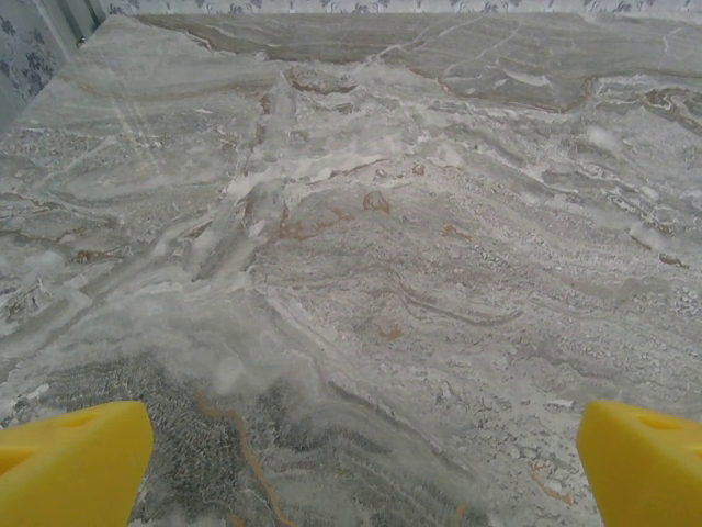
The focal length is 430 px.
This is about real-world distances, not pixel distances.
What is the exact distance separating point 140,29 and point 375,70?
0.682ft

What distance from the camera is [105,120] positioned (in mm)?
275

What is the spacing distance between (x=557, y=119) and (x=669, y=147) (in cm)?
6.2

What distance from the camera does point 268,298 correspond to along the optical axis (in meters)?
0.188

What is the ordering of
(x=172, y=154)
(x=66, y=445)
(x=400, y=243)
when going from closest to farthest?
(x=66, y=445), (x=400, y=243), (x=172, y=154)

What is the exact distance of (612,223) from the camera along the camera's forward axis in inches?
8.20

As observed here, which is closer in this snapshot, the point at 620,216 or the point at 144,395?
the point at 144,395

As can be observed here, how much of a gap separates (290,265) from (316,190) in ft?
0.165

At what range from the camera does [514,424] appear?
15.2 cm

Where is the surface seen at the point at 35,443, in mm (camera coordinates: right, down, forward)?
(-51, 29, 68)

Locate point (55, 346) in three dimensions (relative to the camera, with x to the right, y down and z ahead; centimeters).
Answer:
(-12.5, 3.4, 17.7)

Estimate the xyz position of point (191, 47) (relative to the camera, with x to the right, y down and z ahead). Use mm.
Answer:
(-128, -167, 330)

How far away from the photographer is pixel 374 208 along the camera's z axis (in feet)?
0.720

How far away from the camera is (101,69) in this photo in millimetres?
314

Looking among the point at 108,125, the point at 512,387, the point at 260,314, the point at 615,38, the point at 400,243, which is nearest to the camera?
the point at 512,387

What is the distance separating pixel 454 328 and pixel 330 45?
0.249 metres

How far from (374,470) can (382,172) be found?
150 millimetres

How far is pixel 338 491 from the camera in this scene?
0.463 feet

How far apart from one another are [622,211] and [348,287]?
0.470ft

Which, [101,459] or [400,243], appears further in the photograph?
[400,243]

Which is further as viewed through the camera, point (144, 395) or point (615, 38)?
point (615, 38)

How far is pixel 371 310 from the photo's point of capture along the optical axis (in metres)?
0.183

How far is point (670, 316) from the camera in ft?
0.579
